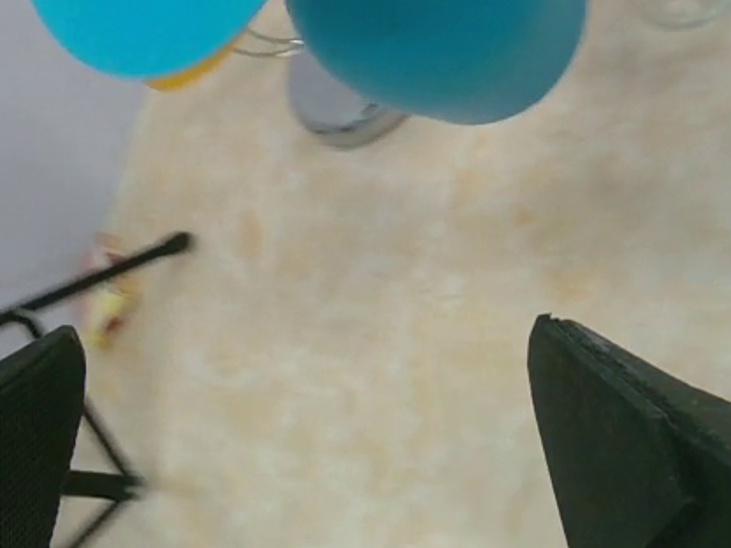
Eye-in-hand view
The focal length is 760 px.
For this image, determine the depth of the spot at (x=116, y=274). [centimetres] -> Maybe 58.2 cm.
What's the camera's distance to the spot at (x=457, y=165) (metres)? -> Around 0.458 m.
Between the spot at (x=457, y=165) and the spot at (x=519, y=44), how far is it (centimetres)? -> I'd say 23.4 cm.
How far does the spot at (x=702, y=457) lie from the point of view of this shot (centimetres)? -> I'd estimate 8.8 cm.
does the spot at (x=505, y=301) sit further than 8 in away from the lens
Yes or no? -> Yes
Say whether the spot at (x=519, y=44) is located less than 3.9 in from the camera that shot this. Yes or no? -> No
